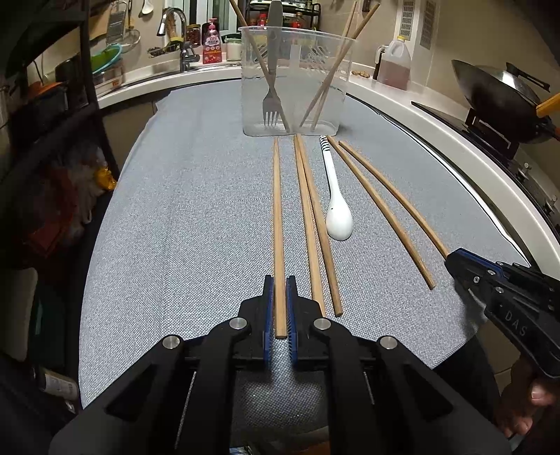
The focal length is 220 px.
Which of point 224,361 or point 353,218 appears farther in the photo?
point 353,218

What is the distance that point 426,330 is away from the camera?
10.9cm

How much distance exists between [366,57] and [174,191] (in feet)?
3.35

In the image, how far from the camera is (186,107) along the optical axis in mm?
381

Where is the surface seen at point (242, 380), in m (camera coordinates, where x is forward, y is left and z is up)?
(0.090, 0.020, -0.080)

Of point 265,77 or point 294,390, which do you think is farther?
point 265,77

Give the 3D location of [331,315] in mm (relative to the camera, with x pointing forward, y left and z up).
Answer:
(118, -31, -53)

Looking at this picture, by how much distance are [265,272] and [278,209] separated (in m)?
0.06

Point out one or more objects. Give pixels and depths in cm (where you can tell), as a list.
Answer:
- white spoon [337, 206]: 16.9 cm
- oil jug [393, 64]: 58.1 cm
- clear plastic container [293, 80]
- fork [271, 88]: 23.2 cm
- wok [496, 94]
- dark shelf [58, 129]

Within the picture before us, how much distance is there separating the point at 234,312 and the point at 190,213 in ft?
0.31

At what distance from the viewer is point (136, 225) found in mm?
156

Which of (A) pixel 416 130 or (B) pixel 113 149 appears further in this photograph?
(B) pixel 113 149

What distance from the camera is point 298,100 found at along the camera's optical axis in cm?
25.2

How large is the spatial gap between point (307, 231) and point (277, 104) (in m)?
0.19

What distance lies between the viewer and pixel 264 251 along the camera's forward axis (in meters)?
0.15

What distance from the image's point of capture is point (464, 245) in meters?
0.16

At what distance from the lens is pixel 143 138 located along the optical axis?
28.4 cm

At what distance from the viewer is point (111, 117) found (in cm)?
52.5
